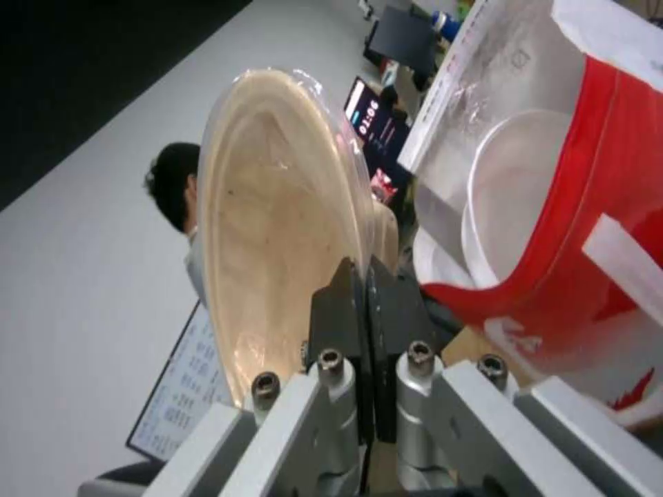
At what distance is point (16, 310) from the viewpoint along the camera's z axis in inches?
92.73

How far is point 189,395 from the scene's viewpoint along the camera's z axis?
90.13 inches

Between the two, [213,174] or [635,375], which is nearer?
[213,174]

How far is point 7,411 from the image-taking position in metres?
2.132

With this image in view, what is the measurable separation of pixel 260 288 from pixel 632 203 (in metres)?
0.244

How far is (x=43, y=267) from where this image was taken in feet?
8.293

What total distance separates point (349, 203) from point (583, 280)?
188 mm

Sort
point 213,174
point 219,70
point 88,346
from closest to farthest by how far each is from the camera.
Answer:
point 213,174 → point 88,346 → point 219,70

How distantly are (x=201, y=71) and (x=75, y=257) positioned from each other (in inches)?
90.37

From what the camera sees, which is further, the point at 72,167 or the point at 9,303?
the point at 72,167

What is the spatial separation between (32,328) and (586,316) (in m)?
3.157

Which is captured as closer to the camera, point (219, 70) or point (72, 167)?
point (72, 167)

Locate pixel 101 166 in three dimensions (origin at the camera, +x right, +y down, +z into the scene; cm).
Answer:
(-213.0, -59.7, 304.6)

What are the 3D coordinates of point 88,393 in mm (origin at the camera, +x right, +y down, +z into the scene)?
(-1710, 739, 2311)

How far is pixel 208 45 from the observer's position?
4.334 meters

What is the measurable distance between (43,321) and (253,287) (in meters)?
3.023

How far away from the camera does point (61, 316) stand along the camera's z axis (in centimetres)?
244.3

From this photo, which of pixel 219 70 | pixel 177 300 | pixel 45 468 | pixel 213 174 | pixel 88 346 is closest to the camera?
pixel 213 174

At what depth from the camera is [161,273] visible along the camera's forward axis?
2826 mm

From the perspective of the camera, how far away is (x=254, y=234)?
189 mm

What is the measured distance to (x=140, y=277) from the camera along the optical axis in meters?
2.759

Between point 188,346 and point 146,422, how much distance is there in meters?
0.463

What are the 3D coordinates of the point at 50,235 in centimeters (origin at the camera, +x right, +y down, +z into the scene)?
(-225.5, -10.4, 263.9)
